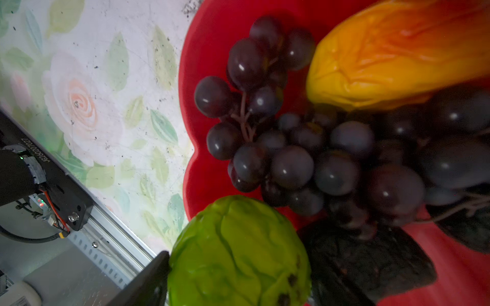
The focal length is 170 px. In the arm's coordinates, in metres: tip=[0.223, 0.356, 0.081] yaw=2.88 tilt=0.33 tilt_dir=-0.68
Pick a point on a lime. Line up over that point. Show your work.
Lime: pixel (239, 252)
Where the gripper would land: (263, 195)
Offset right in the image: about 0.005 m (as if seen from straight overhead; perspective puts the point's pixel left of the landing spot)
Offset up in the image: about 0.025 m (as if seen from straight overhead; perspective puts the point's pixel below the landing spot)
Image right, in the arm's axes = (cos(yaw), sin(yaw)) = (cos(2.88), sin(2.88)) = (-0.966, 0.259)
Image up, in the arm's axes = (-sin(yaw), cos(yaw)) = (-0.259, -0.966)
Move = offset right * image right + offset up * image up = 0.005 * (-0.966, 0.259) + 0.025 * (-0.259, -0.966) = (-0.011, -0.023) m
Target = tip + move = (0.223, 0.356) + (-0.011, -0.023) = (0.212, 0.333) m
Length of the move = sqrt((-0.011)^2 + (-0.023)^2) = 0.025 m
Lined up before moving (within 0.02 m)? 0.025 >= 0.02, so no
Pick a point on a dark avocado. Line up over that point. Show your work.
Dark avocado: pixel (365, 264)
Where the gripper would land: (263, 195)
Offset right in the image: about 0.063 m
Offset up in the image: about 0.002 m
Image right, in the arm's axes = (cos(yaw), sin(yaw)) = (cos(2.88), sin(2.88)) = (-0.966, 0.259)
Image up, in the arm's axes = (-sin(yaw), cos(yaw)) = (-0.259, -0.966)
Move = offset right * image right + offset up * image up = 0.063 * (-0.966, 0.259) + 0.002 * (-0.259, -0.966) = (-0.061, 0.014) m
Target = tip + move = (0.223, 0.356) + (-0.061, 0.014) = (0.162, 0.370) m
Length of the move = sqrt((-0.061)^2 + 0.014^2) = 0.063 m
Lined up before moving (within 0.02 m)? 0.063 >= 0.02, so no
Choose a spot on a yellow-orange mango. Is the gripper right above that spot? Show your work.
Yellow-orange mango: pixel (385, 59)
Where the gripper would land: (263, 195)
Offset right in the image: about 0.050 m
Offset up in the image: about 0.091 m
Image right, in the arm's axes = (cos(yaw), sin(yaw)) = (cos(2.88), sin(2.88)) = (-0.966, 0.259)
Image up, in the arm's axes = (-sin(yaw), cos(yaw)) = (-0.259, -0.966)
Move = offset right * image right + offset up * image up = 0.050 * (-0.966, 0.259) + 0.091 * (-0.259, -0.966) = (-0.072, -0.075) m
Target = tip + move = (0.223, 0.356) + (-0.072, -0.075) = (0.151, 0.281) m
Length of the move = sqrt((-0.072)^2 + (-0.075)^2) = 0.104 m
Lined up (within 0.02 m)? 0.104 >= 0.02, so no
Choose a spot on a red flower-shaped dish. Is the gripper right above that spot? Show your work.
Red flower-shaped dish: pixel (209, 47)
Where the gripper would land: (263, 195)
Offset right in the image: about -0.023 m
Offset up in the image: about 0.099 m
Image right, in the arm's axes = (cos(yaw), sin(yaw)) = (cos(2.88), sin(2.88)) = (-0.966, 0.259)
Image up, in the arm's axes = (-sin(yaw), cos(yaw)) = (-0.259, -0.966)
Move = offset right * image right + offset up * image up = -0.023 * (-0.966, 0.259) + 0.099 * (-0.259, -0.966) = (-0.003, -0.102) m
Target = tip + move = (0.223, 0.356) + (-0.003, -0.102) = (0.220, 0.254) m
Length of the move = sqrt((-0.003)^2 + (-0.102)^2) = 0.102 m
Lined up (within 0.02 m)? 0.102 >= 0.02, so no
